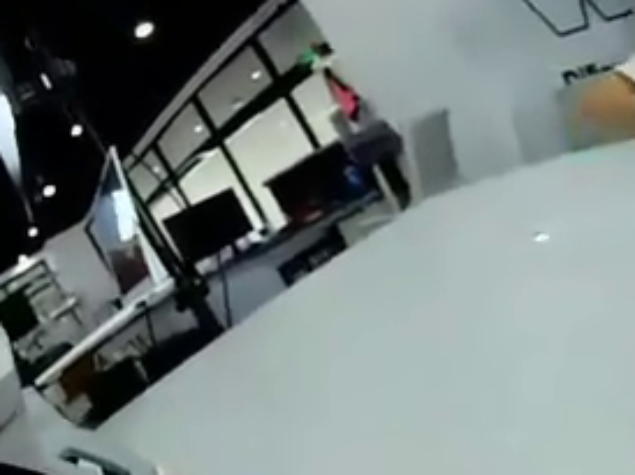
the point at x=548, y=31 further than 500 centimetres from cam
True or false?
False.
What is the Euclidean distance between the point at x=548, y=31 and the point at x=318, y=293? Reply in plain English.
distance from the point at x=548, y=31 to the point at x=318, y=293 is roughly 207 centimetres
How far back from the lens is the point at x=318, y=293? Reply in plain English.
The depth of the point at x=318, y=293 is 76 centimetres.
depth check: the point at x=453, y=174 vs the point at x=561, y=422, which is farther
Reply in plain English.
Comparing how far the point at x=453, y=174 and the point at x=561, y=422 are from the camera, the farther is the point at x=453, y=174.
